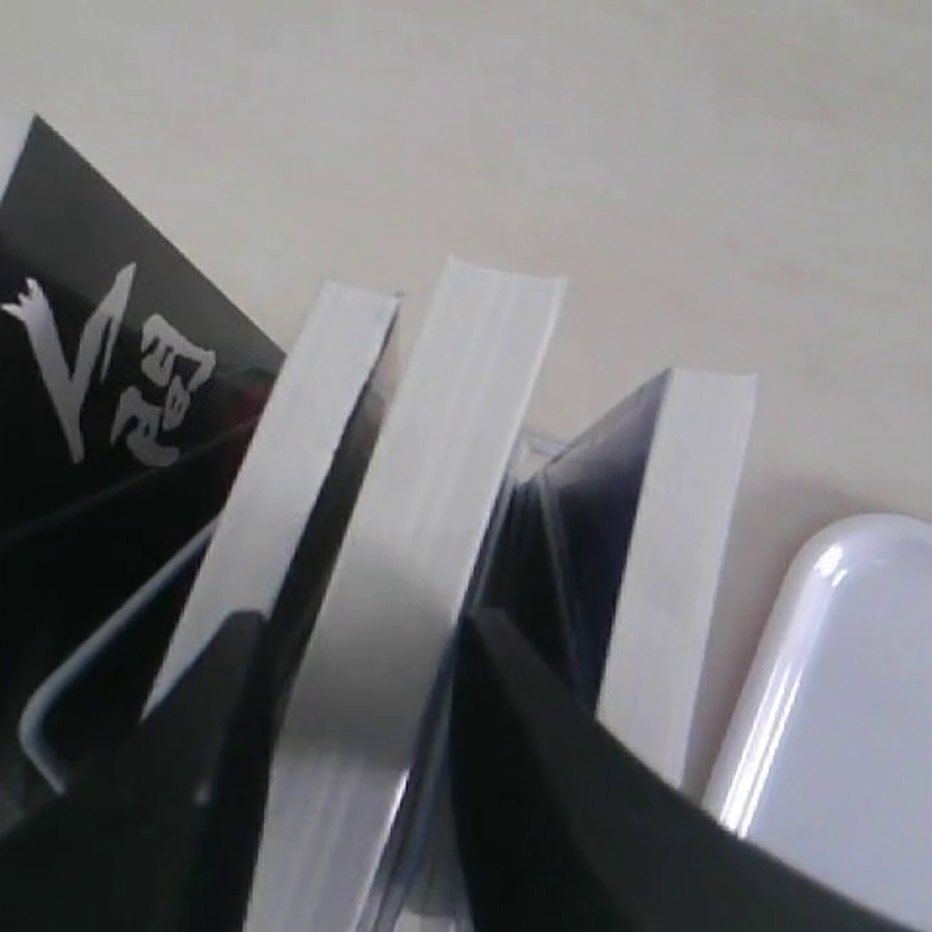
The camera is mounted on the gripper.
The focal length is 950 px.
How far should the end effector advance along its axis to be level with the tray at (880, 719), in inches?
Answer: 5.8 inches
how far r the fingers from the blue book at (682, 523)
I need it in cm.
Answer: 4.6 centimetres
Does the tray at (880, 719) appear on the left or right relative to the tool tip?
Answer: right
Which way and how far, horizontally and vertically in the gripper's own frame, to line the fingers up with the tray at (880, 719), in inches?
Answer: right 6.3 inches; down 4.7 inches
